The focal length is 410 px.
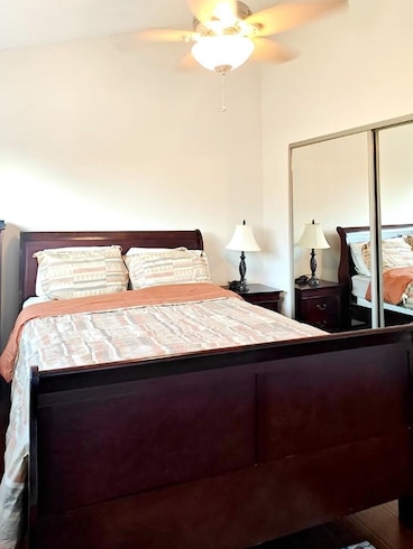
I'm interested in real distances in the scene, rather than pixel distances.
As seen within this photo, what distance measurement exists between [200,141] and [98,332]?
7.41 ft

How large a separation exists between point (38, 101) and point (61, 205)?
0.90 metres

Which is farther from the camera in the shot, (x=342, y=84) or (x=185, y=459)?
(x=342, y=84)

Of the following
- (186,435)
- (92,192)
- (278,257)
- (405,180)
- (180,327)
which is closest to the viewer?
(186,435)

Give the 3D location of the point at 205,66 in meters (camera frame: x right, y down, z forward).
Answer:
(0.00, -0.99, 1.82)

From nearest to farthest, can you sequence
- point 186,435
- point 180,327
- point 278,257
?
point 186,435 → point 180,327 → point 278,257

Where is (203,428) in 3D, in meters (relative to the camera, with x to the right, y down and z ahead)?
(-0.02, 0.50, 1.52)

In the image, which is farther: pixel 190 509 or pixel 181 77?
pixel 181 77

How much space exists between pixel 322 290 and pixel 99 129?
2.37 meters

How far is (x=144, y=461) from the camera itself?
1450 mm

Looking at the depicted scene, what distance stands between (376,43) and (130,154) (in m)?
2.09

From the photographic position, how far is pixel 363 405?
1799 millimetres

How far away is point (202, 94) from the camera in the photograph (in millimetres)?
3685

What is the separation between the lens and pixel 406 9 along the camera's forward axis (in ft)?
8.29

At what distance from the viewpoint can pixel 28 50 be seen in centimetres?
306

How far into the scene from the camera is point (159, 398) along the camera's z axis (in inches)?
56.9

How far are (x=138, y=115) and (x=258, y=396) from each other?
2.77 meters

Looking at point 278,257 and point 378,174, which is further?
point 278,257

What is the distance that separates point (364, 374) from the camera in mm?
1788

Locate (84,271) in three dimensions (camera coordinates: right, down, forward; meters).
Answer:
(-0.92, -0.04, 3.08)

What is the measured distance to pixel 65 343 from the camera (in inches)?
80.2

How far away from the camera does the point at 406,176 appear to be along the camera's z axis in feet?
9.38

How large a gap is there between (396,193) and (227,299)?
4.57 feet
